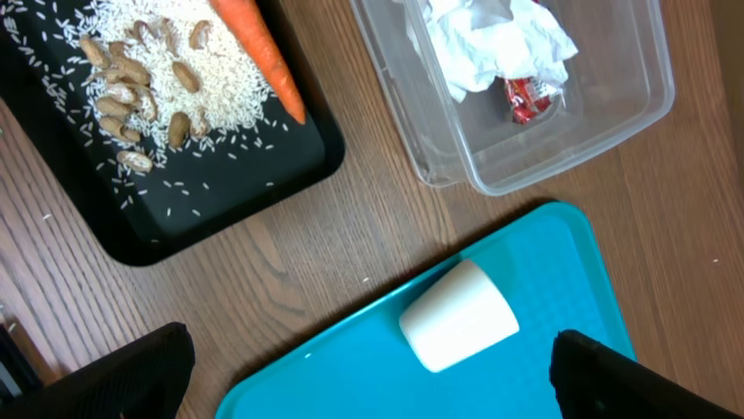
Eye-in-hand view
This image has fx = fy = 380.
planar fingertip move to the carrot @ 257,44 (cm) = 8.6 to the left, 6.0 up
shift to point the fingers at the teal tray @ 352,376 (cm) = 1.9 to the left, 22.9 down
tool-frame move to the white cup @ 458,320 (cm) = 7.3 to the right, 15.3 down, 17.7 forward
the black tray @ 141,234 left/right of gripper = left
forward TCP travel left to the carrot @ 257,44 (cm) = 23.5
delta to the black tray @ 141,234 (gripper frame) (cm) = 18.5 to the left, 7.6 down, 18.9 forward
